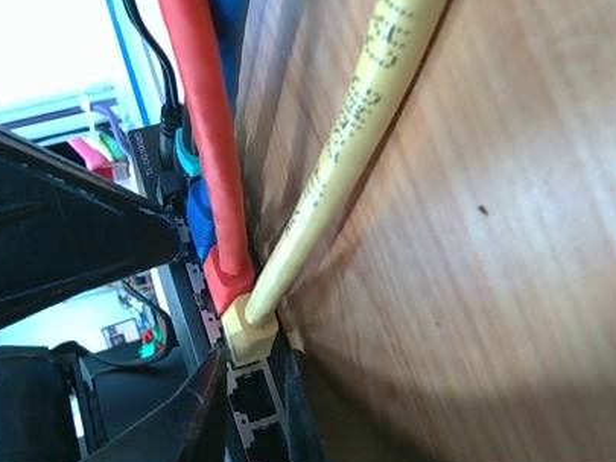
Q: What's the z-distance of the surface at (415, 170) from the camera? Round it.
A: Roughly 6 cm.
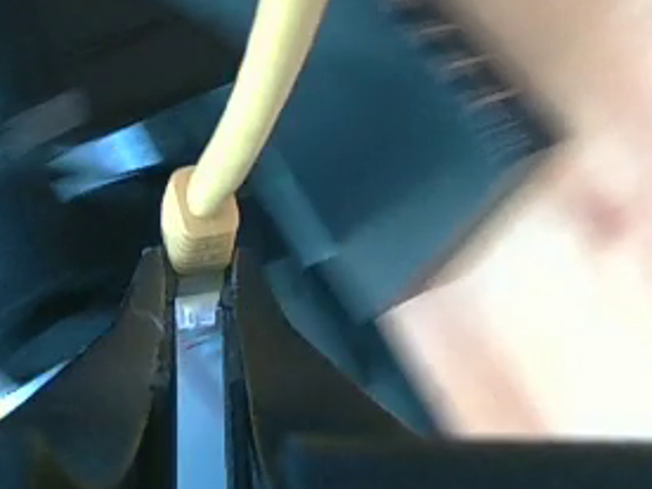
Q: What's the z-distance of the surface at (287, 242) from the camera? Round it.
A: Roughly 41 cm.
